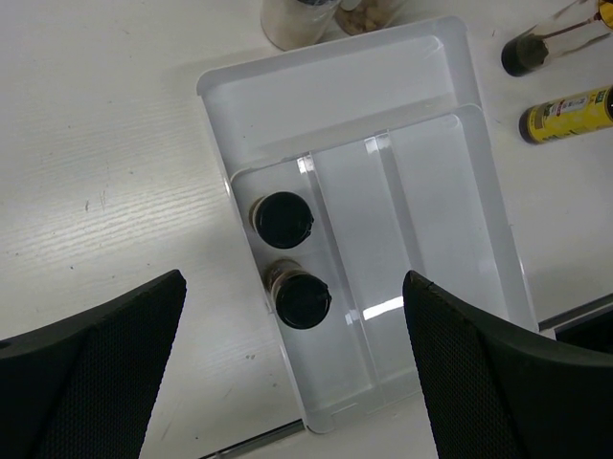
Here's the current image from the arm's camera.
From where the picture was taken, the spot at [539, 154] is about 43.7 centimeters away.
Looking through the camera, the spot at [200, 47] is about 35.2 centimeters away.
The camera sees the spot at [231, 207] at a depth of 36.8 centimeters.
The spot at [264, 362] is at a depth of 38.6 centimeters.
